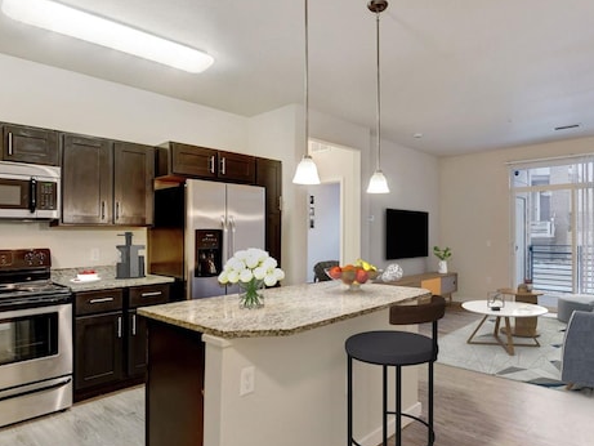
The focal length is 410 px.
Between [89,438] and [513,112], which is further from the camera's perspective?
[513,112]

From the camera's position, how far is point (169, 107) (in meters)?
4.56

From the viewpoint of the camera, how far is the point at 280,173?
4695mm

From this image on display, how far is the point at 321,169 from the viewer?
668 centimetres

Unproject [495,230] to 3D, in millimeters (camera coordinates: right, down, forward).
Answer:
(3545, 127, 6873)

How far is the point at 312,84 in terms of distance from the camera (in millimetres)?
4122

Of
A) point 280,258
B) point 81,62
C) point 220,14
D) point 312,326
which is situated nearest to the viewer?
point 312,326

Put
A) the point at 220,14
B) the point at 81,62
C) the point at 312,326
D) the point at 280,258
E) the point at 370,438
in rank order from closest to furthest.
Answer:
the point at 312,326
the point at 370,438
the point at 220,14
the point at 81,62
the point at 280,258

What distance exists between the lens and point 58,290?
3.19 m

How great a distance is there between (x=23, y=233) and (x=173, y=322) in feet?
7.83

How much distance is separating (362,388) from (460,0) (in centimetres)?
253

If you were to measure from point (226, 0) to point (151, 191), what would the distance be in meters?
1.97

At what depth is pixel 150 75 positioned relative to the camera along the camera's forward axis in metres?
3.96

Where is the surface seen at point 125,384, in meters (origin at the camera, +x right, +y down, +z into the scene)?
(-1.43, 1.37, 3.54)

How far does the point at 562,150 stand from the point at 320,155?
3.88 metres

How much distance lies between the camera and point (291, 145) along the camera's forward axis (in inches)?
183

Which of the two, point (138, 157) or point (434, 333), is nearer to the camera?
point (434, 333)

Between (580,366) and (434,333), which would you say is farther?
(580,366)

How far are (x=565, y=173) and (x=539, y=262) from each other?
5.13 ft

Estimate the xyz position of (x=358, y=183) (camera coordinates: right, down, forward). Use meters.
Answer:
(0.87, -0.53, 5.52)

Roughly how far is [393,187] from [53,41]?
15.3 feet

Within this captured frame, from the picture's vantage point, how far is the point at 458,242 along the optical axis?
24.1 ft

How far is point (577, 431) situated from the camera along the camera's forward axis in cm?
242
